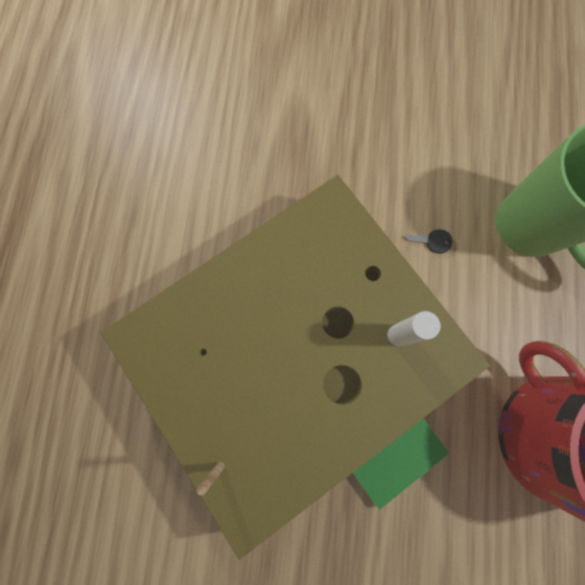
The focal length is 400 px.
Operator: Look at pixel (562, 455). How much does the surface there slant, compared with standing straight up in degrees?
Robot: 1
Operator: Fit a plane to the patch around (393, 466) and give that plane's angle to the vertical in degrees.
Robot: 90
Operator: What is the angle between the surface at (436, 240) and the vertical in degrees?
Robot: 90
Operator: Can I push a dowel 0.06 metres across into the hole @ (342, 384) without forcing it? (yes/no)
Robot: no
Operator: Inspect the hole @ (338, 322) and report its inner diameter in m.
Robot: 0.02
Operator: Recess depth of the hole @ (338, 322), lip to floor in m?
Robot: 0.02
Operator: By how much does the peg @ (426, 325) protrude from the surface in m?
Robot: 0.06
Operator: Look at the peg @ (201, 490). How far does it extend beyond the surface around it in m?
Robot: 0.05
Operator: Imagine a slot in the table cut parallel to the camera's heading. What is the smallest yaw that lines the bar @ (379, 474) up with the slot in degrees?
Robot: 56
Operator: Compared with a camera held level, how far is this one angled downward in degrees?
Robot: 78
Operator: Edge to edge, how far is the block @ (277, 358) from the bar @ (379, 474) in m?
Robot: 0.01
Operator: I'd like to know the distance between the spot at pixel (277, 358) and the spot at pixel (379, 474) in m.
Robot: 0.12
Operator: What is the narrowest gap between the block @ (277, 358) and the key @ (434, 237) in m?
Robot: 0.03
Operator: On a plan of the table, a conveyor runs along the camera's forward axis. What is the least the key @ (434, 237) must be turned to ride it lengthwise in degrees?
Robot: 80
